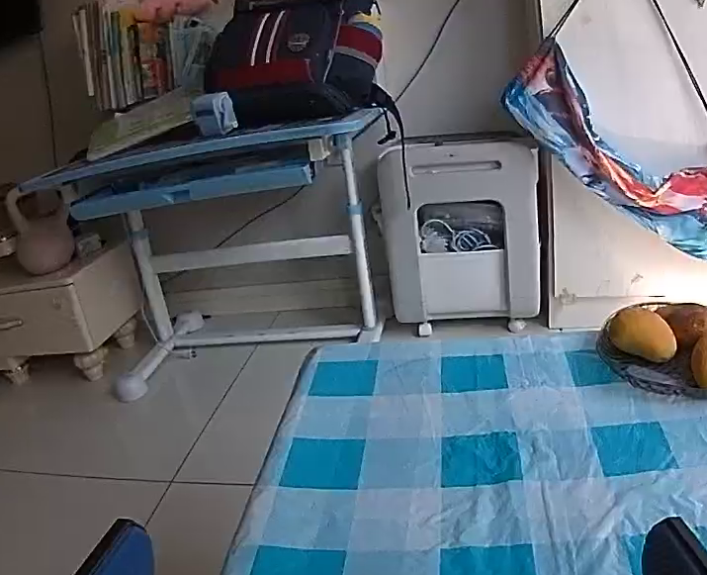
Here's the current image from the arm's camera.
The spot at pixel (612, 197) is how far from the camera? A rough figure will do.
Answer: Around 121 cm.
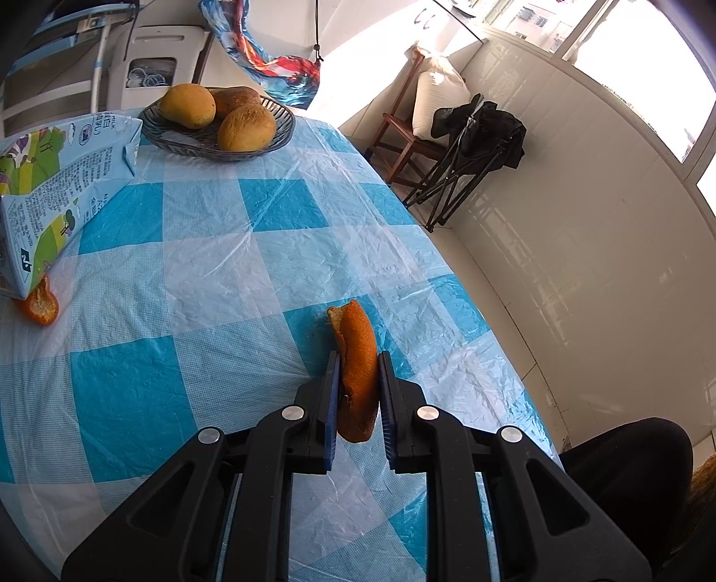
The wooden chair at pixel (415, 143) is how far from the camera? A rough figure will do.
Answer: Around 103 cm.
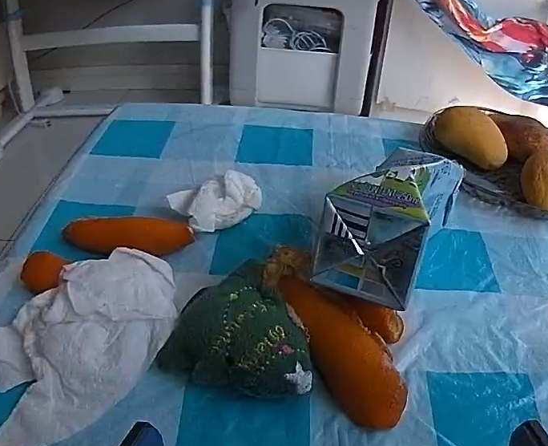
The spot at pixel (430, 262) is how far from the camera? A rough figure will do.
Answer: Around 28 cm.
